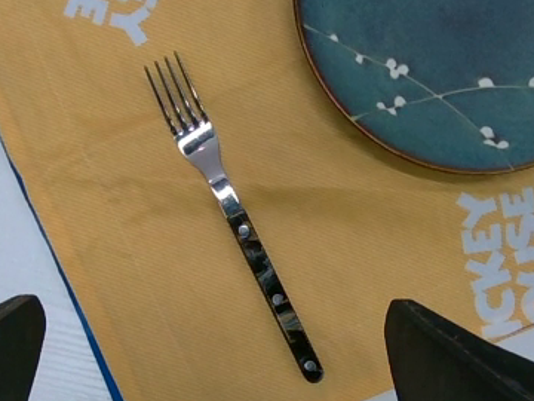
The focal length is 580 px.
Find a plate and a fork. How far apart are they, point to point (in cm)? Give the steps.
Plate: at (473, 11), depth ≈ 35.1 cm
Fork: at (193, 132), depth ≈ 34.9 cm
Offset in the image plane ≈ 18.6 cm
Depth offset = 35.1 - 34.9 = 0.2 cm
Total distance = sqrt(offset in the image plane^2 + depth offset^2) = sqrt(18.6^2 + 0.2^2) = 18.6 cm
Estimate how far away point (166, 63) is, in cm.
33.5
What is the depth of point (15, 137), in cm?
34.5
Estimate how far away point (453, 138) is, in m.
0.342
